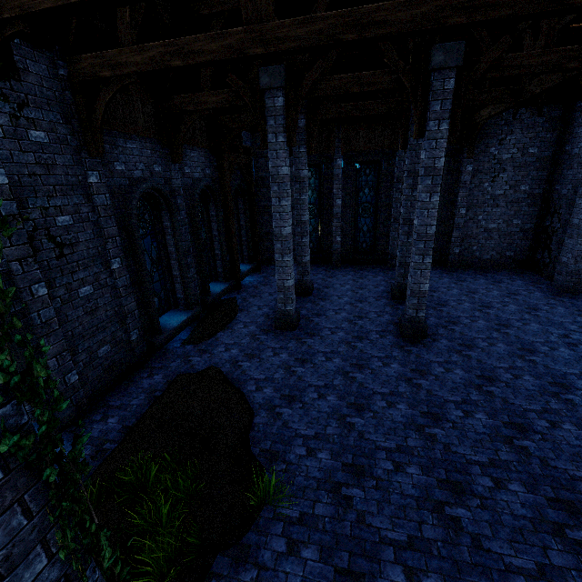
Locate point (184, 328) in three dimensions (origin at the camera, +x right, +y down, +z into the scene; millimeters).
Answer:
(-3672, 1297, 10000)

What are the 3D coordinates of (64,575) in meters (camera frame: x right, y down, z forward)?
(-1.60, 2.00, 2.05)

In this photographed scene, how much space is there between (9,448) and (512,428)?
7248 mm

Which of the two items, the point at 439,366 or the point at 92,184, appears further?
the point at 439,366

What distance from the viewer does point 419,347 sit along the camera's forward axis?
8.34 m

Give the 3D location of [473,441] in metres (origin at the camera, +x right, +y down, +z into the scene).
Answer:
(3.35, 2.76, 5.34)

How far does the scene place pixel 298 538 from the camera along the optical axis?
4004mm

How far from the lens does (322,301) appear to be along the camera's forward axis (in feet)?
38.9

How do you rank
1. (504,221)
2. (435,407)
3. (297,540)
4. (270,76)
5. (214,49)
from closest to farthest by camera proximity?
(297,540) → (214,49) → (435,407) → (270,76) → (504,221)

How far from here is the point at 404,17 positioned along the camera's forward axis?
429 centimetres

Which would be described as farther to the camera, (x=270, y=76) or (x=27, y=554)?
(x=270, y=76)

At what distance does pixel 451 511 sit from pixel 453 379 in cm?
333

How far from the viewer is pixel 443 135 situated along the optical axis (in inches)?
274

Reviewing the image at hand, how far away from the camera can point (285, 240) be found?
8.66 m

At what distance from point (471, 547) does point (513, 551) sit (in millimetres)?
511

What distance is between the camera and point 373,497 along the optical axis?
448 cm

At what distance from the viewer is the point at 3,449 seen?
1621 mm

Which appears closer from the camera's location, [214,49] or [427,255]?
[214,49]

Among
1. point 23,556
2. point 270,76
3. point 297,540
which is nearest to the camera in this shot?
point 23,556

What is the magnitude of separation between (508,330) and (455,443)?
5.51m

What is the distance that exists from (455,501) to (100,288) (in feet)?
26.0

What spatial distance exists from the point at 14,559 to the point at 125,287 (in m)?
6.33

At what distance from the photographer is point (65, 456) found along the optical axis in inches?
79.0
